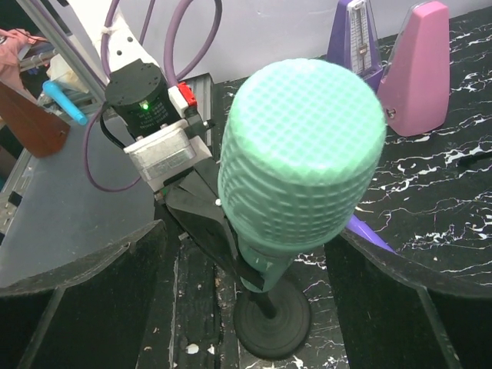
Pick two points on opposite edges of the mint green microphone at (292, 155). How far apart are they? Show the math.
True size ≈ 5.4 cm
Endpoints: (224, 210), (373, 92)
Size in the image = sqrt((373 - 224)^2 + (210 - 92)^2) = 190 px
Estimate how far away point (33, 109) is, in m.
0.767
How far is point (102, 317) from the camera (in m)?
0.085
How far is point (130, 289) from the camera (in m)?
0.105
